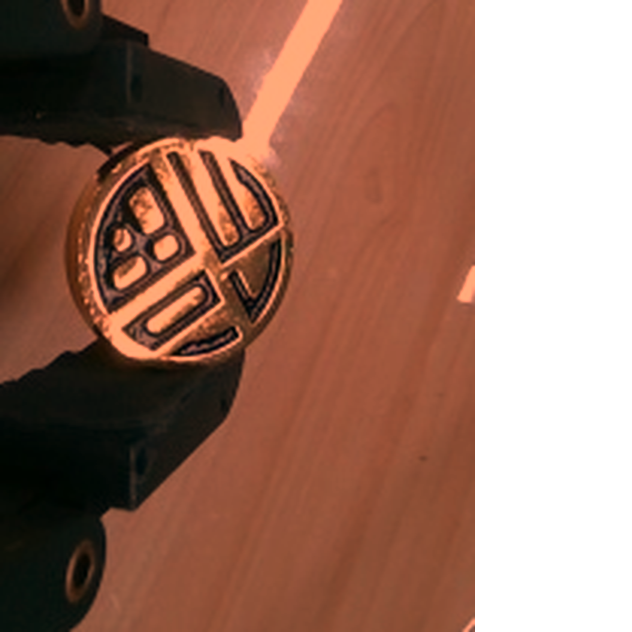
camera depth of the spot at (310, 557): 17.9cm.
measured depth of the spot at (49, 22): 5.9cm.
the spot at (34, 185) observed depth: 13.1cm.
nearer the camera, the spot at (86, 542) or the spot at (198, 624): The spot at (86, 542).
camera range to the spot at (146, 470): 7.8cm.
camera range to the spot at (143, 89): 7.1cm.
